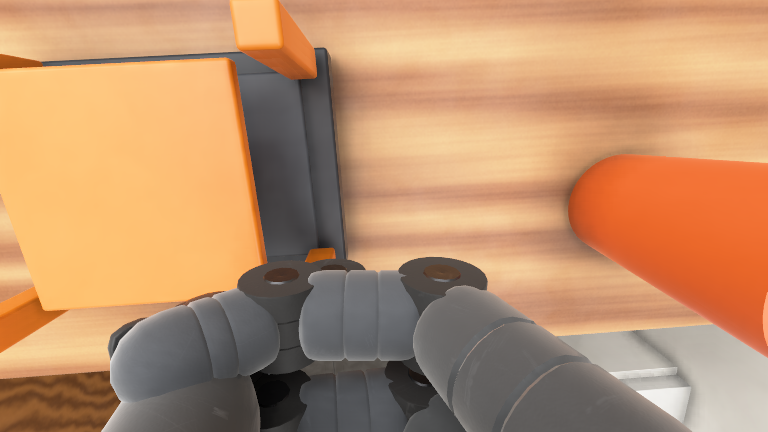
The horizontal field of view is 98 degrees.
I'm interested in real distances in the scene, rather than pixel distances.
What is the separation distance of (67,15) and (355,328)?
258 millimetres

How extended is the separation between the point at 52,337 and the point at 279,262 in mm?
279

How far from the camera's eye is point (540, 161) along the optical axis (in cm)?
23.2

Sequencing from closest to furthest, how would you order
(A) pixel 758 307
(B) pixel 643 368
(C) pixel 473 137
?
(A) pixel 758 307 → (C) pixel 473 137 → (B) pixel 643 368

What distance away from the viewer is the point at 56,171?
0.465ft

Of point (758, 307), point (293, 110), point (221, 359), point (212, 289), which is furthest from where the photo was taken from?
point (293, 110)

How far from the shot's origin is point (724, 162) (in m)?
0.161

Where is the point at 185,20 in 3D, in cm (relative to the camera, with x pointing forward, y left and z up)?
(20.0, 11.8, 11.6)

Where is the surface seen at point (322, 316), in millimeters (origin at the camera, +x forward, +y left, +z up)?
(78, 14, -23)

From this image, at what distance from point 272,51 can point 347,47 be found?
105 millimetres

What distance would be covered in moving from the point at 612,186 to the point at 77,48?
0.331m

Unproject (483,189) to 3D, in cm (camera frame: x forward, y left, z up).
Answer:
(23.6, -7.0, 1.9)

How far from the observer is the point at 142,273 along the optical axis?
15.5 centimetres

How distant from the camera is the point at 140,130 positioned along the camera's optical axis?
0.456 ft

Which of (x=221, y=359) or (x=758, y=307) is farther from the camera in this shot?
(x=758, y=307)

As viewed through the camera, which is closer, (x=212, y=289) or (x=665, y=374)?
(x=212, y=289)

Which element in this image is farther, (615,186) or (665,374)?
(665,374)

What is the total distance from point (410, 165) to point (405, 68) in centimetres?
6.1

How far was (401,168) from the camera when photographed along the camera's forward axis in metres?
0.229

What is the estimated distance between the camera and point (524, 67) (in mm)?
216

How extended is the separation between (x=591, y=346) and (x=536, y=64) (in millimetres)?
931

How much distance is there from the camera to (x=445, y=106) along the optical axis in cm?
22.0

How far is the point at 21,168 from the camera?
0.141 meters
